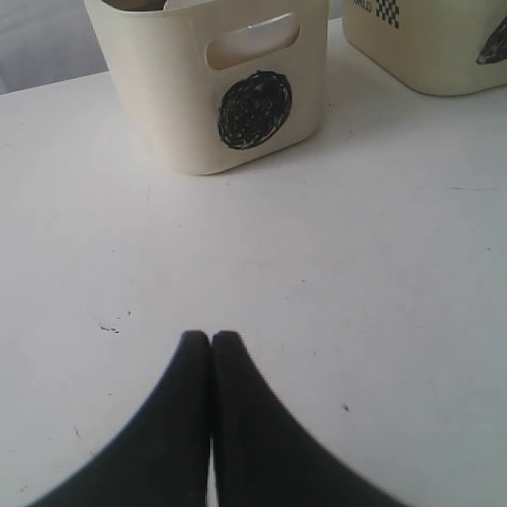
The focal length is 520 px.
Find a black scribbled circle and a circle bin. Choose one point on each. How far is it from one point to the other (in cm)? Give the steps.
Black scribbled circle: at (255, 108), depth ≈ 41.9 cm
Circle bin: at (216, 110), depth ≈ 40.7 cm
Difference in the image plane ≈ 3.2 cm
Depth difference = 41.9 − 40.7 = 1.2 cm
Straight-line distance = √(difference in the image plane² + depth difference²) = √(3.2² + 1.2²) = 3.4 cm
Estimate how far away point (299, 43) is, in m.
0.40
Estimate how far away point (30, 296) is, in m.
0.37
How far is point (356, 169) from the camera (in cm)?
42.5
